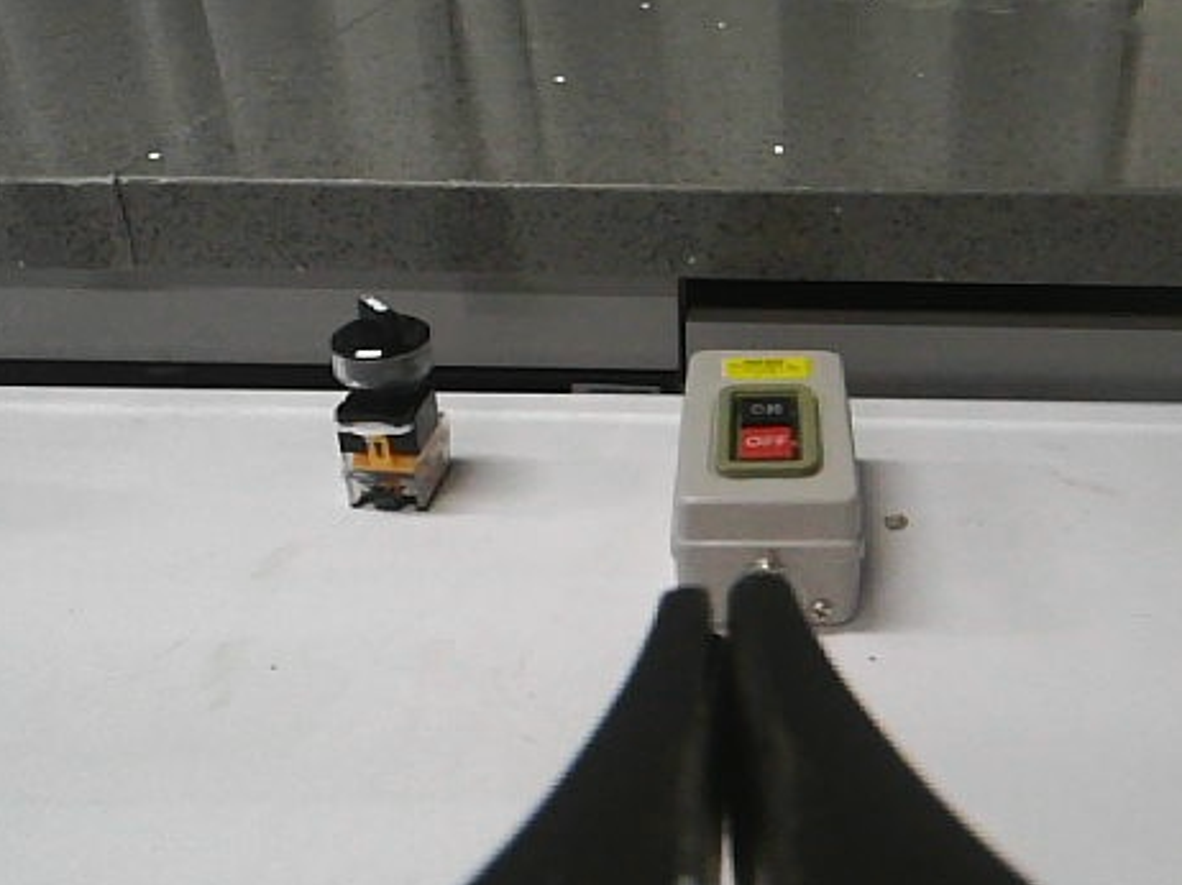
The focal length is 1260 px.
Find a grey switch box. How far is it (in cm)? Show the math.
Pixel: (768, 502)
Opposite edges: (676, 487), (858, 487)
Size in pixels = 858 - 676 = 182 px
True size: about 5.5 cm
Distance = focal length * true size / size in pixels = 1260 * 5.5 / 182 = 38.1 cm
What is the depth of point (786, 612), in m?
0.105
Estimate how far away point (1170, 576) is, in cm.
42.2
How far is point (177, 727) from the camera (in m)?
0.365
